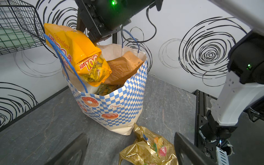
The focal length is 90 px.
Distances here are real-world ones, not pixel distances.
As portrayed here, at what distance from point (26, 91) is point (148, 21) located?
74.3 centimetres

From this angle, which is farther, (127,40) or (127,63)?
(127,40)

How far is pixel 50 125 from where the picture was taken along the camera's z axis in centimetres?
39.5

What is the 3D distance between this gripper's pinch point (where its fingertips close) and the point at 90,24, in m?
0.178

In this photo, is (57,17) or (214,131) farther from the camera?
(57,17)

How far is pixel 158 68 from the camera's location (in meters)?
0.729

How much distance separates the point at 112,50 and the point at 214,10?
0.510 m

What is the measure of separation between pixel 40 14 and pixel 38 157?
505mm

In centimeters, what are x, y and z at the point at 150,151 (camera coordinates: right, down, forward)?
(6.0, 20.4, 29.9)

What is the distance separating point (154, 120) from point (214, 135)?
24.4 cm

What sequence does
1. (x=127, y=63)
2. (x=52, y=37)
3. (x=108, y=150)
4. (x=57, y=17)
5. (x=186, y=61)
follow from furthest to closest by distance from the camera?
(x=186, y=61)
(x=57, y=17)
(x=108, y=150)
(x=127, y=63)
(x=52, y=37)

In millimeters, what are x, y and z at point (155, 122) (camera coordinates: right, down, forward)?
(122, 180, 459)

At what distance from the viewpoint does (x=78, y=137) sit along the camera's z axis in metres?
0.082

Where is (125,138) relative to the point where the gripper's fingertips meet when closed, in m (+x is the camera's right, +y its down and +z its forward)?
(-0.023, 0.167, 0.301)

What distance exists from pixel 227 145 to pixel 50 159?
730 millimetres

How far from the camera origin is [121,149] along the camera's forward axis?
0.367m

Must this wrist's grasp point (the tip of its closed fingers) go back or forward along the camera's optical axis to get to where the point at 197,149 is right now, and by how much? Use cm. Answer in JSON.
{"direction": "back", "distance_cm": 2.6}

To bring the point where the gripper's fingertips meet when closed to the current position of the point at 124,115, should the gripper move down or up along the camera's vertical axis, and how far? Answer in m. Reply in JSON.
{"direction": "down", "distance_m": 0.042}

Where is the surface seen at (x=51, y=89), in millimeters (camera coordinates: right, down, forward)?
(-444, 29, 513)

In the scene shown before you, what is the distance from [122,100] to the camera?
0.253 metres

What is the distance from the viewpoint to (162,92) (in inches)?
23.94

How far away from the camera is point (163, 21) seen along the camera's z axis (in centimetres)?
55.4

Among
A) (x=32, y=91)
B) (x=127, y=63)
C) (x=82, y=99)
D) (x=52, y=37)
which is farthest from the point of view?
(x=32, y=91)

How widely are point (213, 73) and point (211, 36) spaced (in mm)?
211

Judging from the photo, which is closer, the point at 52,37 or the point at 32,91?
the point at 52,37

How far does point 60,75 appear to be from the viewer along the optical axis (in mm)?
527

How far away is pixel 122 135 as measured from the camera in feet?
1.311
